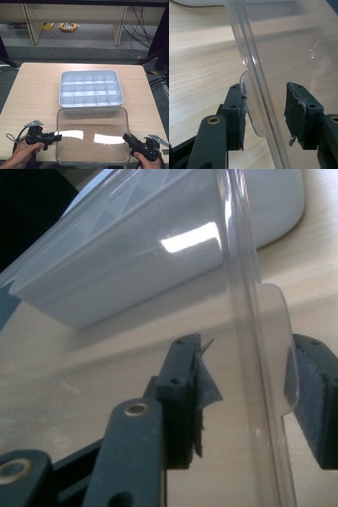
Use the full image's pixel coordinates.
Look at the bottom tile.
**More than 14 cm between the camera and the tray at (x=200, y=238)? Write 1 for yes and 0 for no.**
1

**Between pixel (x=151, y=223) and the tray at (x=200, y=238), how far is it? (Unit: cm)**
They're about 4.0 cm apart.

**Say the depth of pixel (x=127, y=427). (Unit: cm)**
Maybe 6.6 cm.

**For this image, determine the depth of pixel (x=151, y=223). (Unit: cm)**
Pixel (x=151, y=223) sits about 22.5 cm away.

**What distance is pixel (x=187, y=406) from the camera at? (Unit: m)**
0.075 m, roughly.

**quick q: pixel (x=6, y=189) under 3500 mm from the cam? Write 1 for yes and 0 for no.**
1

